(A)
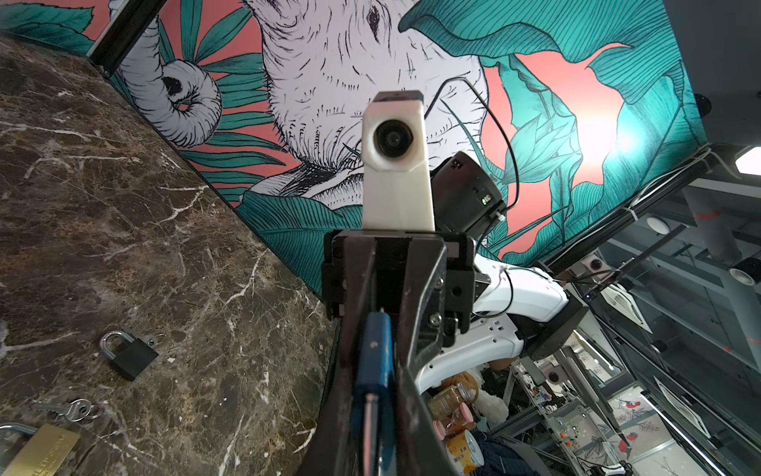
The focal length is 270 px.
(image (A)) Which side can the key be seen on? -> left
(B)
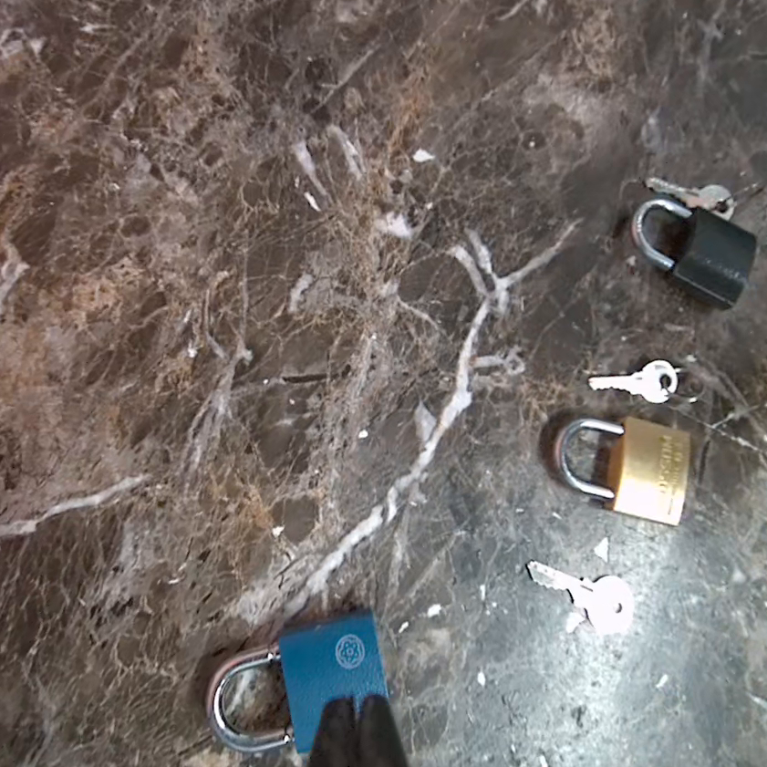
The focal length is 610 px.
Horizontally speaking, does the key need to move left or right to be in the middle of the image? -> left
